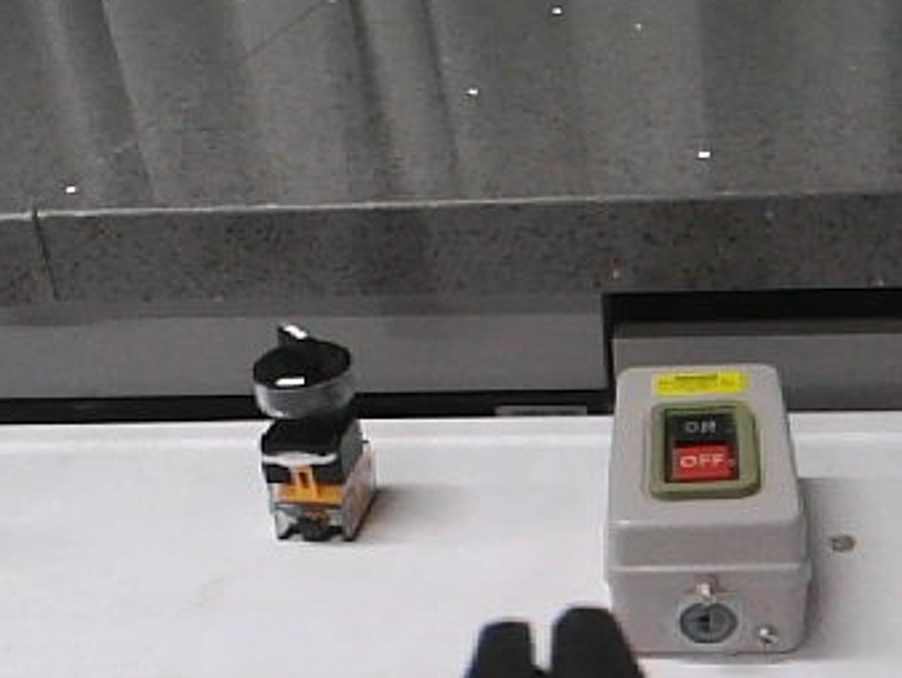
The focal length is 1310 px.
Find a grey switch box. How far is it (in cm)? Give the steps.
Pixel: (708, 545)
Edge pixels: (610, 513), (802, 507)
Apparent size = sqrt((802 - 610)^2 + (513 - 507)^2) = 192 px
Real size: about 5.5 cm
Distance from the camera = focal length * real size / apparent size = 1310 * 5.5 / 192 = 37.5 cm
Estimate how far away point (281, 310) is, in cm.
53.5
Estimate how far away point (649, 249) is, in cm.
49.3
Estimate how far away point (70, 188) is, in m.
0.545
